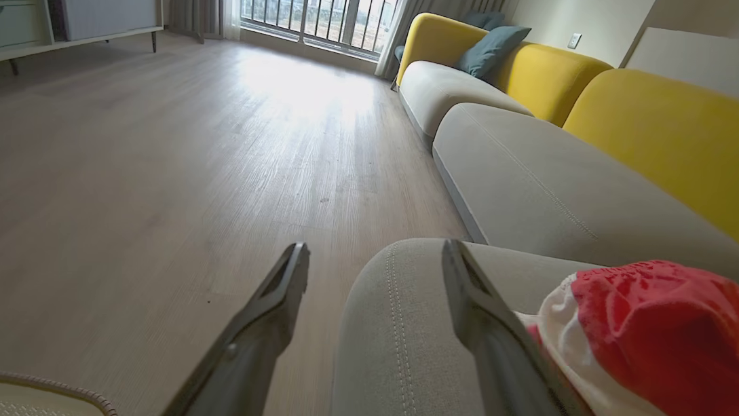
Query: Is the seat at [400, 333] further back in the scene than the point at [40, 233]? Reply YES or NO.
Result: NO.
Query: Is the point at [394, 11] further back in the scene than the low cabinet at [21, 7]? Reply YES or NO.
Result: YES.
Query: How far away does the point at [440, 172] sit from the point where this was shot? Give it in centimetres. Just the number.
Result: 149
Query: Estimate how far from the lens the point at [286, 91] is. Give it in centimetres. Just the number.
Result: 219
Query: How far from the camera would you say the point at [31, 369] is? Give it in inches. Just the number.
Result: 21
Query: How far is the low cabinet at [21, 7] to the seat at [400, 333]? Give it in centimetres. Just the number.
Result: 183
